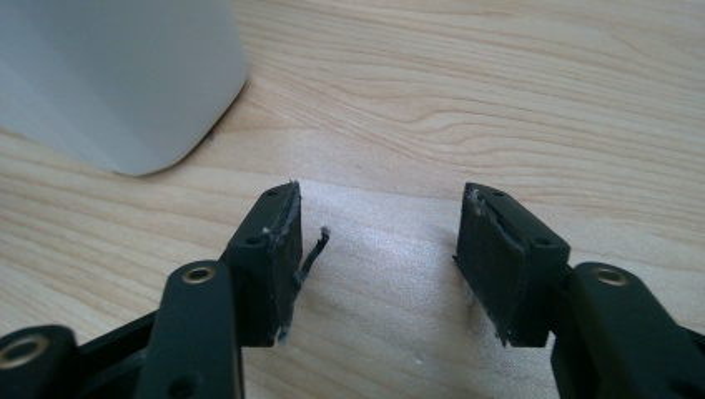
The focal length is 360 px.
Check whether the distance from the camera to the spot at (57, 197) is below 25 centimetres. yes
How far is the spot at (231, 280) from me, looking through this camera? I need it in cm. 6.9 centimetres
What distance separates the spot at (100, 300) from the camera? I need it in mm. 106 millimetres
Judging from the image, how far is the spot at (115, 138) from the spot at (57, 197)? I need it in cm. 4.4 centimetres
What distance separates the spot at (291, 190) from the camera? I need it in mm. 94 millimetres
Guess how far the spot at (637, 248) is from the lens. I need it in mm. 108 millimetres
